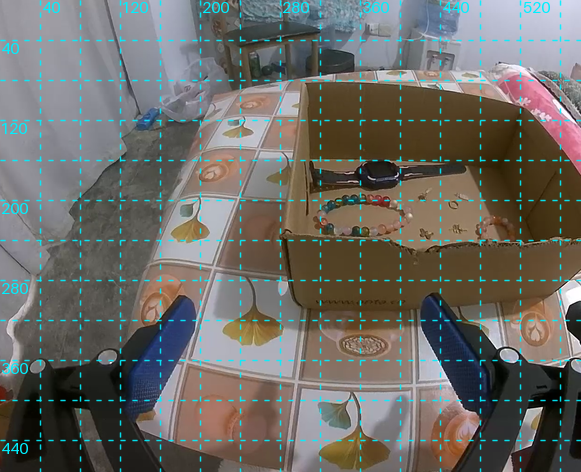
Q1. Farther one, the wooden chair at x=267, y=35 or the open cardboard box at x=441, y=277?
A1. Of the wooden chair at x=267, y=35 and the open cardboard box at x=441, y=277, the more remote from the camera is the wooden chair.

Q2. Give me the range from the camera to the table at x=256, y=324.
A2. The camera is separated from the table at x=256, y=324 by 24.5 cm.

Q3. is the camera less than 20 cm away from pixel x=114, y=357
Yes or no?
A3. Yes.

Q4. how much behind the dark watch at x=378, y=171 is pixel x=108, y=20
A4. Compared with the dark watch at x=378, y=171, pixel x=108, y=20 is farther from the lens by 61.6 cm.

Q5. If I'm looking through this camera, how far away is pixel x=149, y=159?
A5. From the lens, pixel x=149, y=159 is about 117.5 cm away.

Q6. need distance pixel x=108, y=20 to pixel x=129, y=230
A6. The estimated distance from pixel x=129, y=230 to pixel x=108, y=20 is 115.5 cm.

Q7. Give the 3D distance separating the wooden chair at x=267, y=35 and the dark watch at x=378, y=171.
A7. The Euclidean distance from the wooden chair at x=267, y=35 to the dark watch at x=378, y=171 measures 111.2 cm.

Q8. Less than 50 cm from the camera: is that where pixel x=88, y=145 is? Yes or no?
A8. No.

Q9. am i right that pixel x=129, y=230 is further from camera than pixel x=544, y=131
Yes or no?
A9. Yes.

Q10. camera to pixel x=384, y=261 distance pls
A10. In this image, the depth of pixel x=384, y=261 is roughly 17.0 cm.

